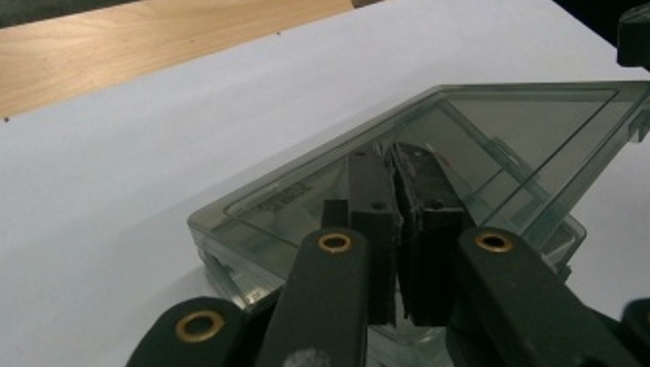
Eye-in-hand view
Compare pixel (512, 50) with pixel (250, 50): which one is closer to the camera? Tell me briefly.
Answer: It's pixel (250, 50).
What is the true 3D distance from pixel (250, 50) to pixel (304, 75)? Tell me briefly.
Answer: Around 1.9 in, point to point.
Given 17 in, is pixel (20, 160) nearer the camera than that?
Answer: Yes
